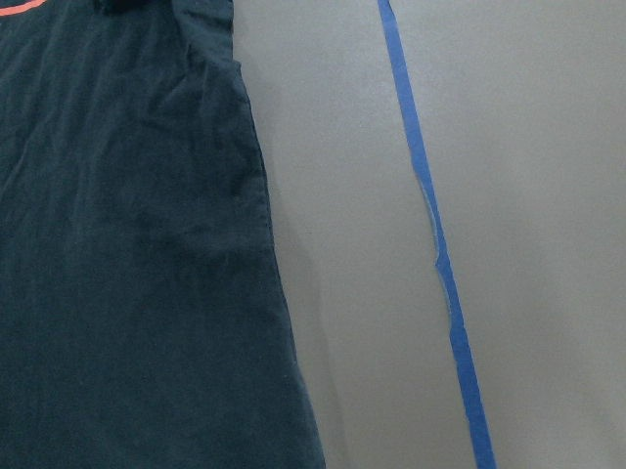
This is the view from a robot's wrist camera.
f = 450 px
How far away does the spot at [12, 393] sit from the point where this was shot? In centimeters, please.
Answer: ~28.3 centimeters
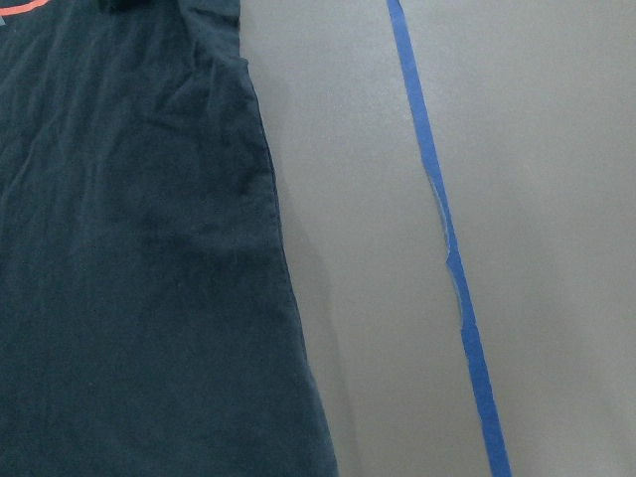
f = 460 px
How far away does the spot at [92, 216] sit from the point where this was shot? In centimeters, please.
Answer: ~31.2 centimeters
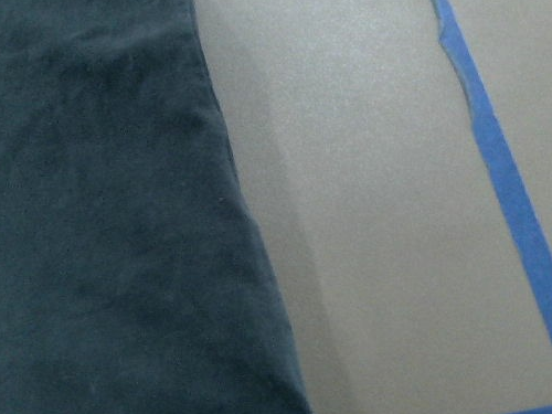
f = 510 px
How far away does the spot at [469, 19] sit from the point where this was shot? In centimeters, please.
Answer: ~20.7 centimeters
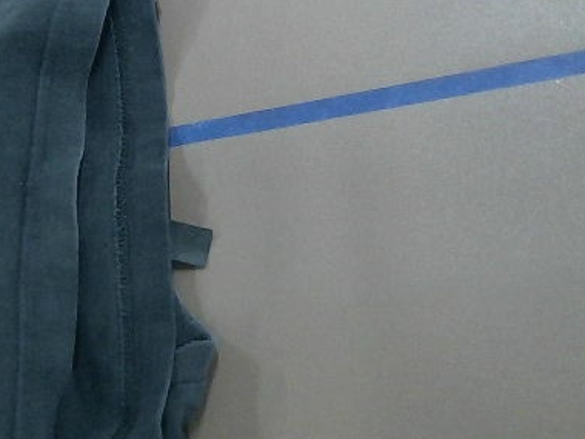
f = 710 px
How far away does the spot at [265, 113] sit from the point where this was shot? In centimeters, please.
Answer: ~30.3 centimeters
